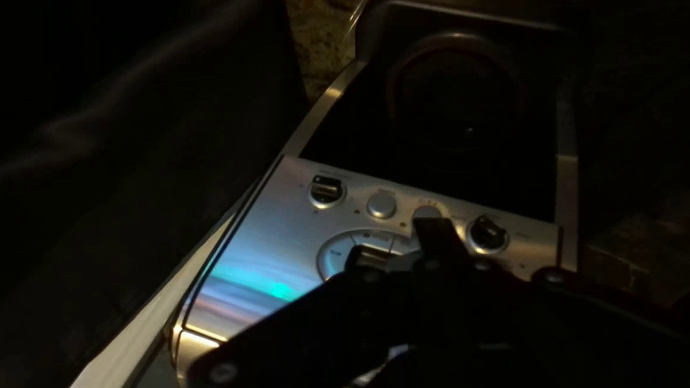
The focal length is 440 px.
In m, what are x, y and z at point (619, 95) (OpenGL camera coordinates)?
(0.255, 0.091, -0.404)

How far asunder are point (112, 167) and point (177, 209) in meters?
0.07

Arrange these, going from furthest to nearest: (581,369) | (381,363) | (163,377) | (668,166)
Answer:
1. (668,166)
2. (163,377)
3. (381,363)
4. (581,369)

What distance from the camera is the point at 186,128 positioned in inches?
16.31

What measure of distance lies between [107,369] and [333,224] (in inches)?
10.98

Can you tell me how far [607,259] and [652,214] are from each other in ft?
0.27

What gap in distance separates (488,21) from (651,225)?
0.33 metres

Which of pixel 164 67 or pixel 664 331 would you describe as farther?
pixel 164 67

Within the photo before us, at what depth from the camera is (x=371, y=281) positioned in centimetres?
11.7

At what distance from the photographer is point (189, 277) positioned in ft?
1.38

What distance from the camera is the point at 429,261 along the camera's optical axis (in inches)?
5.11

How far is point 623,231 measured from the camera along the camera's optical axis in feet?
1.72

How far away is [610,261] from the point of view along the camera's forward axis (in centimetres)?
54.1

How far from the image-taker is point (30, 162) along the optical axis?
0.34 m

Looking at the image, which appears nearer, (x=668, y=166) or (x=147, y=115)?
(x=147, y=115)

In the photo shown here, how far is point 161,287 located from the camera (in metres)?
0.41

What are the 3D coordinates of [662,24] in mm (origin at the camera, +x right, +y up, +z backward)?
(254, 136, -349)

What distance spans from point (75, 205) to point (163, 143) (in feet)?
0.29

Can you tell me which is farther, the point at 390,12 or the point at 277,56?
the point at 277,56

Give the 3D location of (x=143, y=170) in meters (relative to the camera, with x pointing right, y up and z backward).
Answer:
(-0.180, 0.021, -0.393)

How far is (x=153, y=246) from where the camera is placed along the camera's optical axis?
1.321ft

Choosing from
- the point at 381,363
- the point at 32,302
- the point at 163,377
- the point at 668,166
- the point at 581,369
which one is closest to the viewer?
the point at 581,369

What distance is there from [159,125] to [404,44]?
22.9 centimetres
